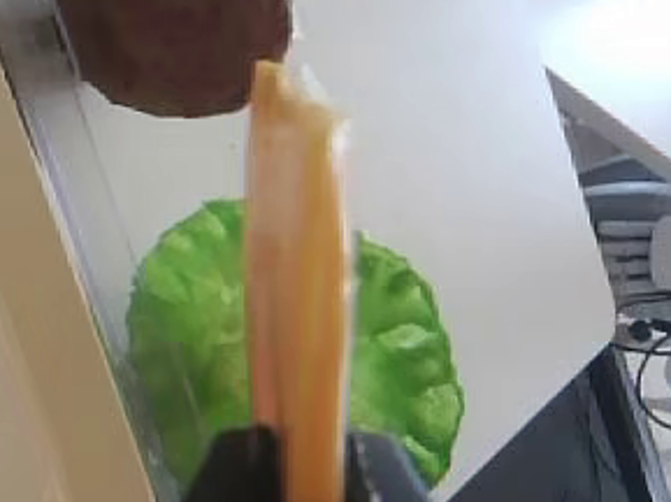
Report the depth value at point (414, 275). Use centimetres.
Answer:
34.1 cm or so.
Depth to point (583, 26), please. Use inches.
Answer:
Its depth is about 37.5 in.
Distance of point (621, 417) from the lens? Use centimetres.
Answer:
Looks like 250.0 cm.
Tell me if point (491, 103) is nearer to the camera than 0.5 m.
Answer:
No.
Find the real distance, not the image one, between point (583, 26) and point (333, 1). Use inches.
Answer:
~18.6 in
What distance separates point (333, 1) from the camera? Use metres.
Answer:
The camera is 0.534 m from point (333, 1).
